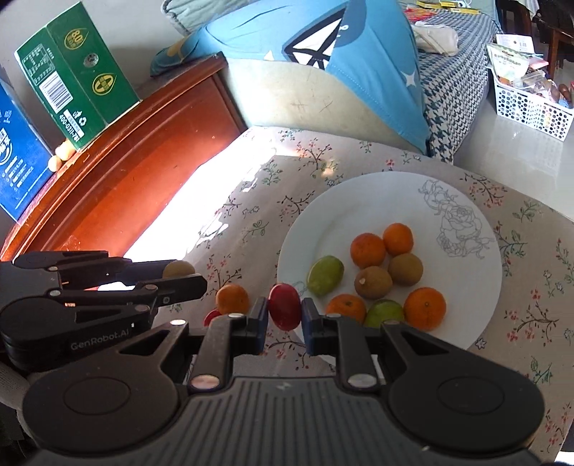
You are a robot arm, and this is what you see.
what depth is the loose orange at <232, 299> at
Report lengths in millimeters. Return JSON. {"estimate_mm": 240}
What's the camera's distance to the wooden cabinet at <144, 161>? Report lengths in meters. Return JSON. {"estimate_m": 0.364}
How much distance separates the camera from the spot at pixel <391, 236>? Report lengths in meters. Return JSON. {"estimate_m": 0.212}
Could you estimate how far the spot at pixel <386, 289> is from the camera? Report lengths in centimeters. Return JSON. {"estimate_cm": 19.2}
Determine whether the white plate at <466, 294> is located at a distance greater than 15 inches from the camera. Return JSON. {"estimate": false}
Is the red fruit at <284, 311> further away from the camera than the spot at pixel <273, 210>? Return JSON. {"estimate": false}
